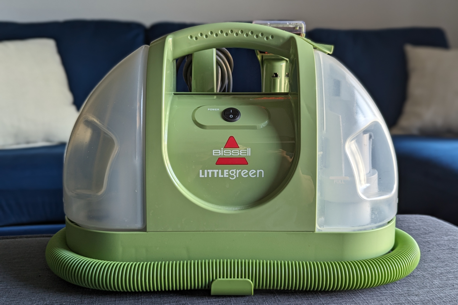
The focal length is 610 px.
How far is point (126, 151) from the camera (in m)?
0.682
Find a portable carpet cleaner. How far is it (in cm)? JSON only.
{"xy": [230, 172], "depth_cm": 69.3}
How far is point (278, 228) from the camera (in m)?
0.688
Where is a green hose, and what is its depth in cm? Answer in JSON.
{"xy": [233, 268], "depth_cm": 68.0}
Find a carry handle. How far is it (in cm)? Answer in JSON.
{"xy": [231, 39], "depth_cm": 73.1}
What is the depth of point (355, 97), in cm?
70.1
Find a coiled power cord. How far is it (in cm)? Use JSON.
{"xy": [220, 71], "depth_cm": 90.1}
